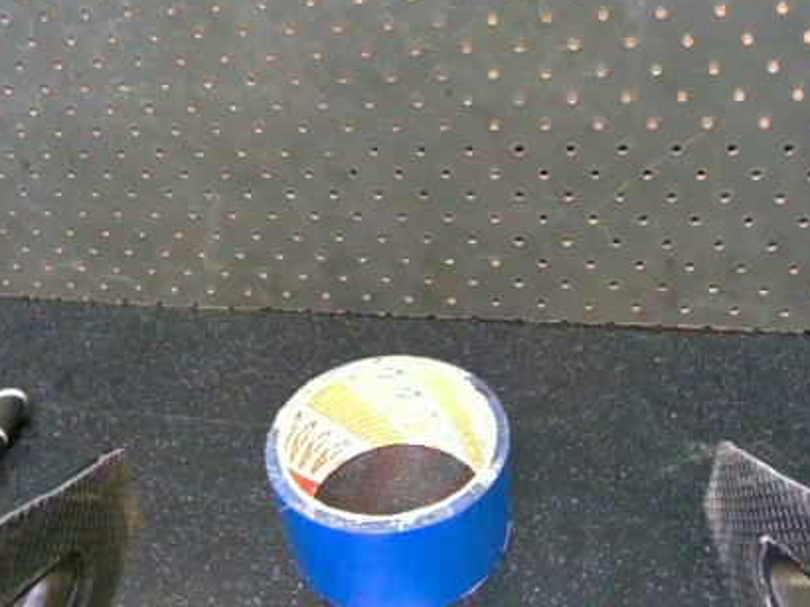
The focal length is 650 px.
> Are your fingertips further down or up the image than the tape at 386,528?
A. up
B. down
A.
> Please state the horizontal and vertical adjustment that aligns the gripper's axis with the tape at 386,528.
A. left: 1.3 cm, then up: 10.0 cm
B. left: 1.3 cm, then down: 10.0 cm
B.
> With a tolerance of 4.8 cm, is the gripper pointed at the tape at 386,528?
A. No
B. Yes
A.
